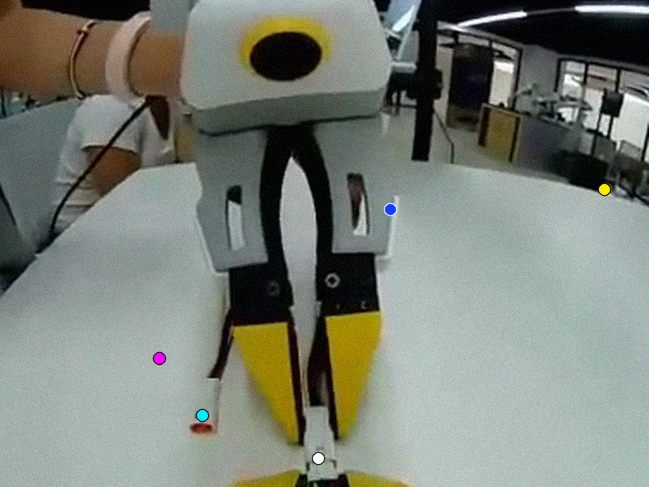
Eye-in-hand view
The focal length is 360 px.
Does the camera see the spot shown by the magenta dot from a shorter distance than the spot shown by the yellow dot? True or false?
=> True.
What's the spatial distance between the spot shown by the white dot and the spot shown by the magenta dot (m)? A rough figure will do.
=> 0.10 m.
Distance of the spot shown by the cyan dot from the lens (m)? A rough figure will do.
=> 0.14 m.
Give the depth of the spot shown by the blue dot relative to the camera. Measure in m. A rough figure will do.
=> 0.15 m.
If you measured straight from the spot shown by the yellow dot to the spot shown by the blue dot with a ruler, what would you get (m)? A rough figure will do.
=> 4.86 m.
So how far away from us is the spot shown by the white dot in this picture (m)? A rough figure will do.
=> 0.11 m.
